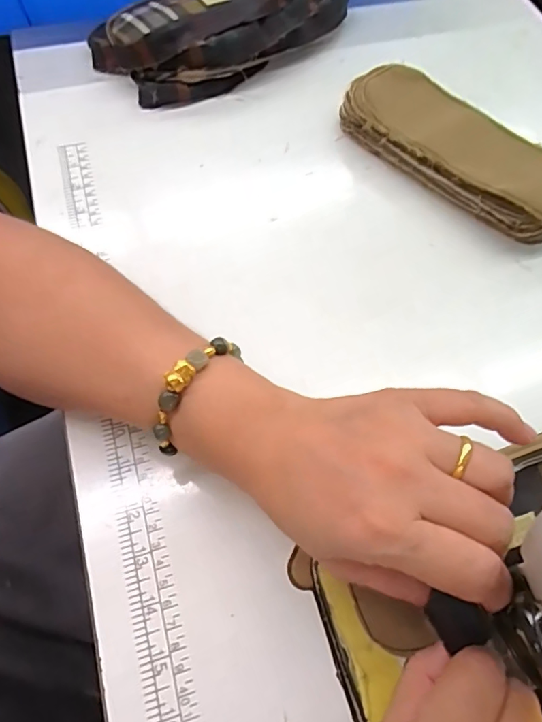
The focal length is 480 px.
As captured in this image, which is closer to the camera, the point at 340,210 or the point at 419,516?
the point at 419,516

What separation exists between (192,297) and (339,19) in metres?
0.313

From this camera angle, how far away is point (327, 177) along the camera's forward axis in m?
0.399

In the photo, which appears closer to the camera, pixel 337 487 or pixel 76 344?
pixel 337 487

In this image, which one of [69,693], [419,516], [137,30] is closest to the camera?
[419,516]

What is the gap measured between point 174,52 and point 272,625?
431 mm

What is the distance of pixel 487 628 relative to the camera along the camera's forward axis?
0.185m

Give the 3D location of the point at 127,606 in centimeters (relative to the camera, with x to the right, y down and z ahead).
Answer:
(-7.4, 12.7, 24.3)

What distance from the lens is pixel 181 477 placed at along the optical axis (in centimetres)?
27.6

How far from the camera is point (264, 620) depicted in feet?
0.793

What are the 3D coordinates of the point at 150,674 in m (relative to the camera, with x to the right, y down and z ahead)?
(-0.059, 0.153, 0.229)

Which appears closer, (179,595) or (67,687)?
(179,595)

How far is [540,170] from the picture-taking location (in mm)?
362

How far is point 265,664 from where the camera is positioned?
0.763 feet

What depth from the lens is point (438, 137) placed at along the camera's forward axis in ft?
1.261

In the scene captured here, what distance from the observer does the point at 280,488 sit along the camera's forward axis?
214mm

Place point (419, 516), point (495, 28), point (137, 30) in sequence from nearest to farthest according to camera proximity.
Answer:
1. point (419, 516)
2. point (137, 30)
3. point (495, 28)

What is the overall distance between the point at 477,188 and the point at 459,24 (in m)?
0.260

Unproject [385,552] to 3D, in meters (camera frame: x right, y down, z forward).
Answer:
(0.043, 0.072, 0.176)

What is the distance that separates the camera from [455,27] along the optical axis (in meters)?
0.503

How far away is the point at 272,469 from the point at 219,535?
72 millimetres

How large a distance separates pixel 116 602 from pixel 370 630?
131 millimetres

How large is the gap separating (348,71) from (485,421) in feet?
1.296
